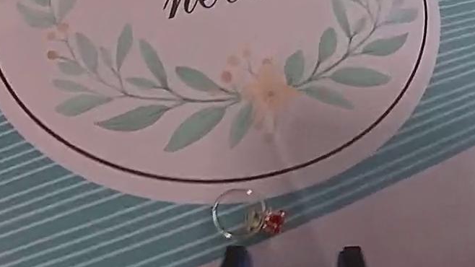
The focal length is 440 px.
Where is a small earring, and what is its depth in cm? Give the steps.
Position in the image: (264, 220)
Edge pixels: (211, 216), (271, 209)
Size in the image = sqrt((271 - 211)^2 + (216 - 209)^2) = 60 px
Physical size: about 1.9 cm
Distance = focal length * physical size / size in the image = 440 * 1.9 / 60 = 13.9 cm
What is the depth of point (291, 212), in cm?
14.0
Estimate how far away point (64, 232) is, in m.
0.120
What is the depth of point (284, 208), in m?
0.140
